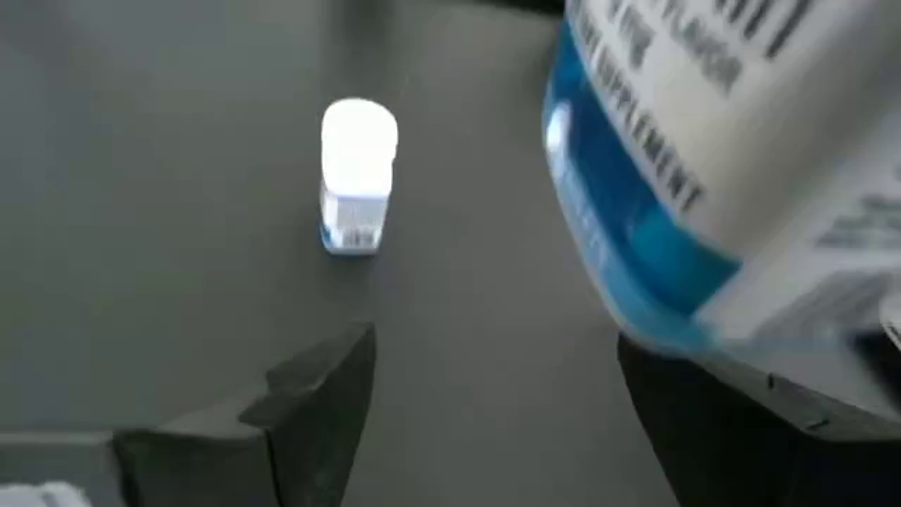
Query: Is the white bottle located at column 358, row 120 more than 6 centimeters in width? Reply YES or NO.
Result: NO.
